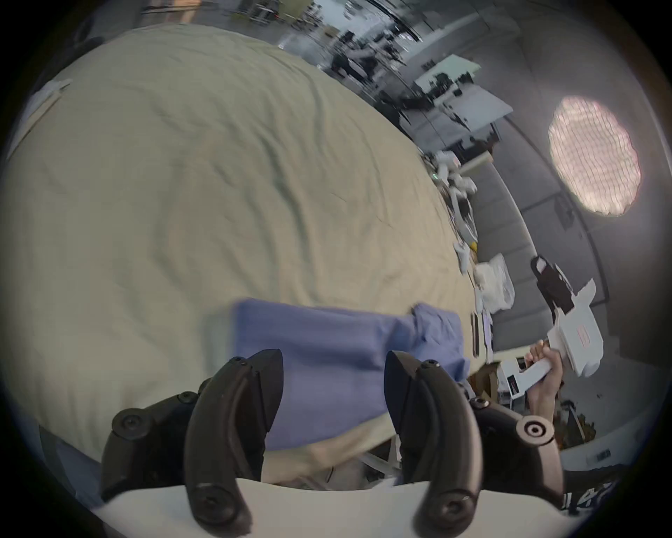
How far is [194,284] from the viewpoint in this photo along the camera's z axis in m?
0.14

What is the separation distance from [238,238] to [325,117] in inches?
15.72

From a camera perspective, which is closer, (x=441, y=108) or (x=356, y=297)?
(x=356, y=297)

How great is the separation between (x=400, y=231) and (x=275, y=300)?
1.038 feet

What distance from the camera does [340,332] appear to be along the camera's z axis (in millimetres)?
197

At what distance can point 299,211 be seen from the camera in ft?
0.80

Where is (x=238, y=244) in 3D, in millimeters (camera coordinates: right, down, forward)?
(-97, -25, 182)

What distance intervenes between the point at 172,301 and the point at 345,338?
0.17m

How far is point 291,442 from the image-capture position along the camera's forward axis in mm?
141

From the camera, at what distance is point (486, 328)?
720mm

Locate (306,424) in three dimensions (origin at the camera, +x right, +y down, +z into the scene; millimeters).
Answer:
(-30, 154, 157)

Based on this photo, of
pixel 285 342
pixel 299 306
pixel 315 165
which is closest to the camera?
pixel 285 342

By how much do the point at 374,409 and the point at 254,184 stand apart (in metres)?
0.32

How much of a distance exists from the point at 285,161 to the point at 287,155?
0.61 inches

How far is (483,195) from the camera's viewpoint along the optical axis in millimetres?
934

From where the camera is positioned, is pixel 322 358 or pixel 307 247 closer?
pixel 322 358

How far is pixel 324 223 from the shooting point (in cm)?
26.8

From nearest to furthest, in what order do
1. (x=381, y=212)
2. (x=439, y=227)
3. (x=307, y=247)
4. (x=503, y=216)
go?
1. (x=307, y=247)
2. (x=381, y=212)
3. (x=439, y=227)
4. (x=503, y=216)

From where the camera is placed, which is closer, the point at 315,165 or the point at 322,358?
the point at 322,358

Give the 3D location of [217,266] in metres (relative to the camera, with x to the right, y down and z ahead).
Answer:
(-0.110, -0.003, 0.162)

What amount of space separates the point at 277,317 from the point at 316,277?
0.247ft

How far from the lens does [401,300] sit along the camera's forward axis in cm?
33.2

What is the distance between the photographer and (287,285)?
204 millimetres
